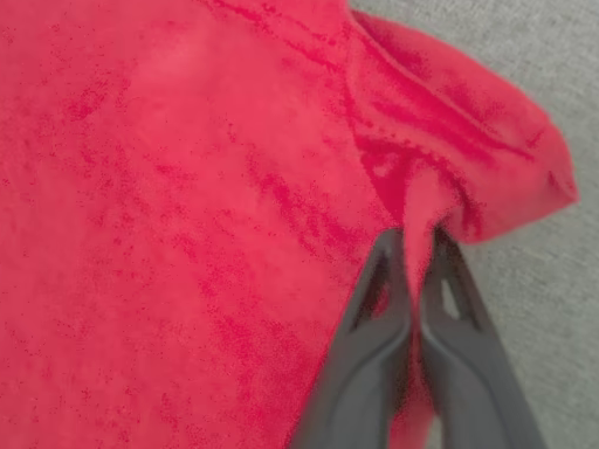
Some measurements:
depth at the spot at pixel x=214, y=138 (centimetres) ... 16.1
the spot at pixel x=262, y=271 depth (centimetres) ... 15.3
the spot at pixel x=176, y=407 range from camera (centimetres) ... 14.8
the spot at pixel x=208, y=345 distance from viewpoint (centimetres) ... 15.1
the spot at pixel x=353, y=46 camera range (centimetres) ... 15.6
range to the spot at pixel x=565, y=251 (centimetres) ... 14.7
